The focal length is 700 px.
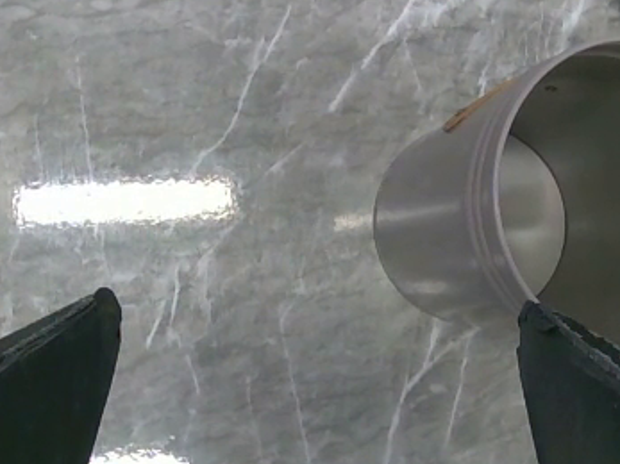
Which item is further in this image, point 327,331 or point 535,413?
point 327,331

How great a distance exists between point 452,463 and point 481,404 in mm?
34

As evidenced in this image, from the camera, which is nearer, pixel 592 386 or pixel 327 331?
pixel 592 386

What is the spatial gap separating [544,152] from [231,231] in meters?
0.166

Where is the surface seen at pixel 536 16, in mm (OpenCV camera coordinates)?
(126, -120, 382)

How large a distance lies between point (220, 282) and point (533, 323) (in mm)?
234

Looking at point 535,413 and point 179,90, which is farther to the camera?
point 179,90

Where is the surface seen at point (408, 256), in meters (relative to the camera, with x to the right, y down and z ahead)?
(0.046, 0.011, 0.321)

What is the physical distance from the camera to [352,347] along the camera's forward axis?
36.0 centimetres

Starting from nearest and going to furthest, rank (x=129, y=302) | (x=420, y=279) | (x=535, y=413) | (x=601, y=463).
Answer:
(x=601, y=463) < (x=535, y=413) < (x=420, y=279) < (x=129, y=302)

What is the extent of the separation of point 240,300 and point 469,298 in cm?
12.9

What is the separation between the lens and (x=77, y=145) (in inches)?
13.61

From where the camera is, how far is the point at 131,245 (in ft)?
1.139

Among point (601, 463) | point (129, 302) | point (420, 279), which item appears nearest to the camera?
point (601, 463)

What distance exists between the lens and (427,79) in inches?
14.64

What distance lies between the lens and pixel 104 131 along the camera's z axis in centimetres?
34.8

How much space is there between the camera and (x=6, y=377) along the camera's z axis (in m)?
0.103

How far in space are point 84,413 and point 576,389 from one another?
0.088 meters

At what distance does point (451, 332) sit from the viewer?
367mm

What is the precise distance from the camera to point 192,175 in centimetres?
35.3

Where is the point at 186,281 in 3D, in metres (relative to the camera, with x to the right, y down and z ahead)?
(-0.061, 0.024, 0.350)

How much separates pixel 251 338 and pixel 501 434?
143mm

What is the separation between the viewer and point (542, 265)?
37.1cm
